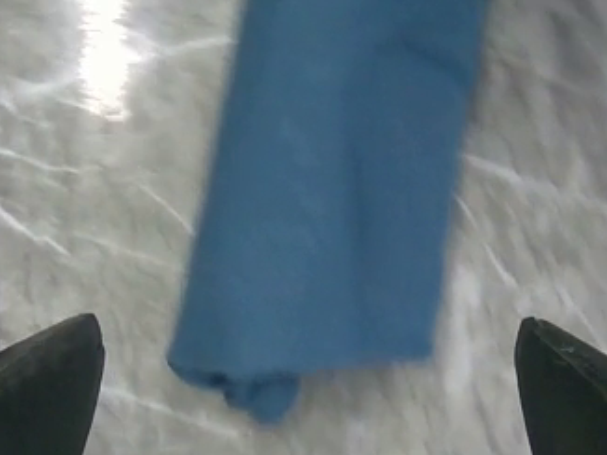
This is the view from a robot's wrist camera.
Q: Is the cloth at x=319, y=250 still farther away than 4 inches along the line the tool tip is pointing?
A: No
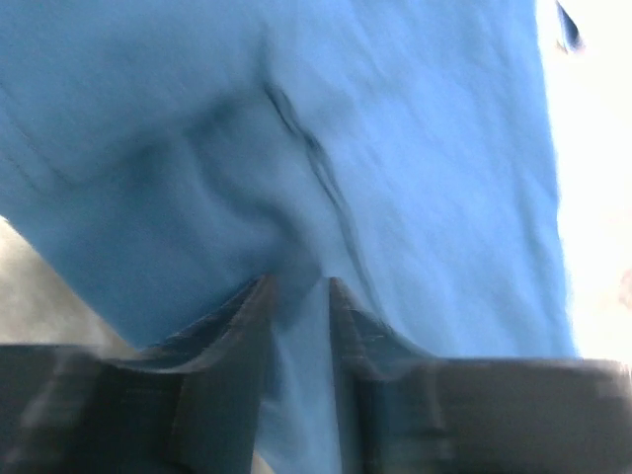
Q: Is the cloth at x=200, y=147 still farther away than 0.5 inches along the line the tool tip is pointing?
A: Yes
